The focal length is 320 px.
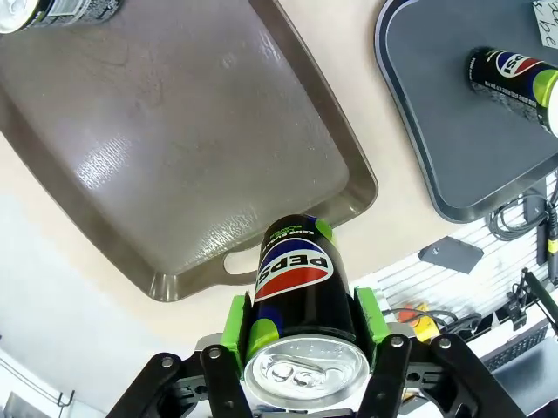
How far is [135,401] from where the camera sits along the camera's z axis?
8.2 cm

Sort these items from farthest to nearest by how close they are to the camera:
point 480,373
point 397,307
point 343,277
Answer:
point 397,307
point 343,277
point 480,373

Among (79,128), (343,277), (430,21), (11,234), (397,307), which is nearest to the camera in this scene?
(343,277)

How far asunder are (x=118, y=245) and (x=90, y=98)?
0.164m

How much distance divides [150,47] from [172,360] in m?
0.239

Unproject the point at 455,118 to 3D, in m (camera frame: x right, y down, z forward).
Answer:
(0.174, -0.093, 0.268)

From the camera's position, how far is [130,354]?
1.130m

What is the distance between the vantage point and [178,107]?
25.6 centimetres

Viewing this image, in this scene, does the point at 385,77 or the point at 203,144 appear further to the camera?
the point at 203,144

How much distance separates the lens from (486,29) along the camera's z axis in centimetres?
21.6

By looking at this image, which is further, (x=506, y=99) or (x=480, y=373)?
(x=506, y=99)

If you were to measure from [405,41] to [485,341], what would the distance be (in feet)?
2.736

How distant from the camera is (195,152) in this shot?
0.919 feet

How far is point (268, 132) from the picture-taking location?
27.3cm

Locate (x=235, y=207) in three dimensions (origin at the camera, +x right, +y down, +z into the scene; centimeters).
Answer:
(-4.3, -0.6, 31.4)

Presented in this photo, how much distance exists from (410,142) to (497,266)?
0.528 meters

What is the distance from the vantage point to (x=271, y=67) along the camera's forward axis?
0.794 feet

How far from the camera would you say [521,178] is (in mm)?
307

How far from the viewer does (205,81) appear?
9.65 inches

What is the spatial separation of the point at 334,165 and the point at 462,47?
0.172 m

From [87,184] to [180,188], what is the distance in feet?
0.345

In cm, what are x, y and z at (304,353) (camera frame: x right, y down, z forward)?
(0.9, 5.1, 10.7)
